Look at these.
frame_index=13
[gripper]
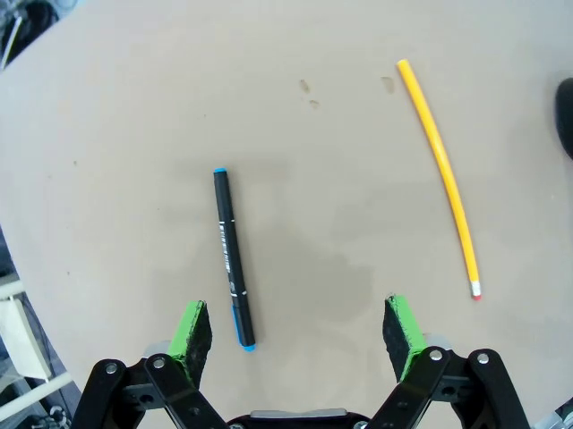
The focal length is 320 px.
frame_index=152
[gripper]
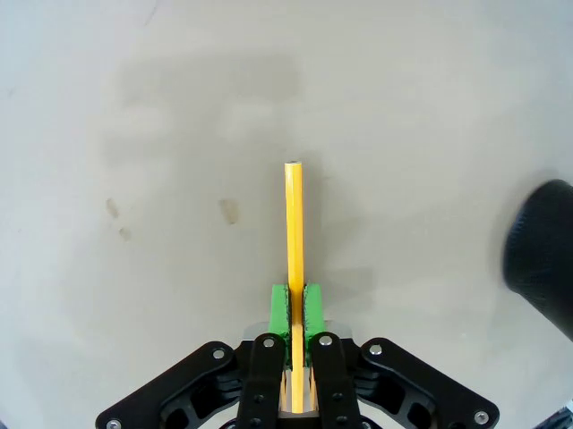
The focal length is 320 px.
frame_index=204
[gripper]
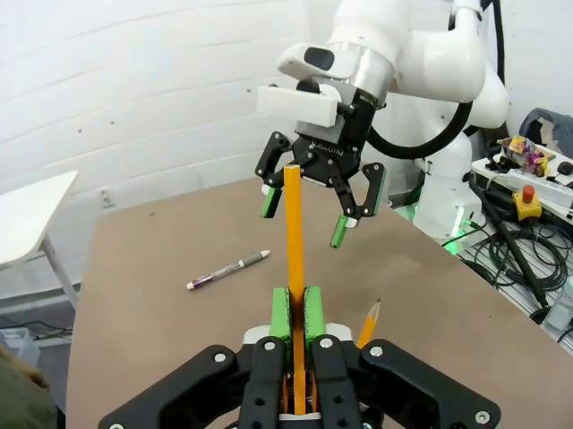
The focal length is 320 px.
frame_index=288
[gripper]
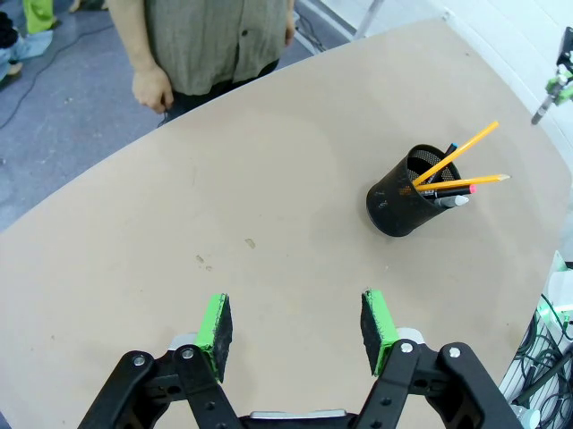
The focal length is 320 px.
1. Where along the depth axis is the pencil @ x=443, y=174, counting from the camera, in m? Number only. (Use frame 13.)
0.208
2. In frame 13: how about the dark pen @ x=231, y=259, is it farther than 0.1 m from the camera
yes
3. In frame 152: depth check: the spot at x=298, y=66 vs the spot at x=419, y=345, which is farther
spot at x=419, y=345
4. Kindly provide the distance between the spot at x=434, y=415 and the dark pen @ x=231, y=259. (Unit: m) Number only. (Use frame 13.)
0.235
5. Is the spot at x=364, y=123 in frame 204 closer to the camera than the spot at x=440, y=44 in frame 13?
no
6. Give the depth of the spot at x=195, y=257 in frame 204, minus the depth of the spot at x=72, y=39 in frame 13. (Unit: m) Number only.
0.300
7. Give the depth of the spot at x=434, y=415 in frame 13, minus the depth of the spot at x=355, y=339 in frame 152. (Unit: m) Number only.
0.062
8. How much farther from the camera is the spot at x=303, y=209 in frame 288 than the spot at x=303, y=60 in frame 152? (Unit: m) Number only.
0.264
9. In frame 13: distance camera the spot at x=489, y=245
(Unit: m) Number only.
0.216
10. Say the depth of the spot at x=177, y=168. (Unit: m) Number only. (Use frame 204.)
1.464
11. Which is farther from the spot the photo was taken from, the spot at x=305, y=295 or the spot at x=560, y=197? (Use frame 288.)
spot at x=560, y=197
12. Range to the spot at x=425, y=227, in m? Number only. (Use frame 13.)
0.217
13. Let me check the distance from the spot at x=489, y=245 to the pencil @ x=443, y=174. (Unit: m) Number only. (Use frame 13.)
0.070
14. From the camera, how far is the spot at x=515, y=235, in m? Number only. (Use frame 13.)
0.214
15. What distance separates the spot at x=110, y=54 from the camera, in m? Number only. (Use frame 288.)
1.502
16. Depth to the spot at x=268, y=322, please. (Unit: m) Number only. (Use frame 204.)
0.394
